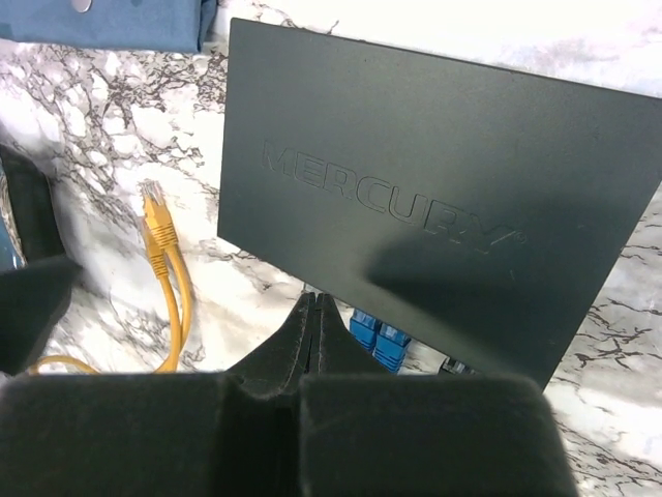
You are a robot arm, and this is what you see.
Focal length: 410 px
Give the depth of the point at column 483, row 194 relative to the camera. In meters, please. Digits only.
0.128
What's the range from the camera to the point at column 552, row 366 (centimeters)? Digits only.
13.2
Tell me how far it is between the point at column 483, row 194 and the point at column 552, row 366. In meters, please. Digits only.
0.061
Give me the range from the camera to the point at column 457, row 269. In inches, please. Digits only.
5.5
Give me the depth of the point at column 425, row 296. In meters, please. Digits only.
0.150
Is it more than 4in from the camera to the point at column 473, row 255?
yes
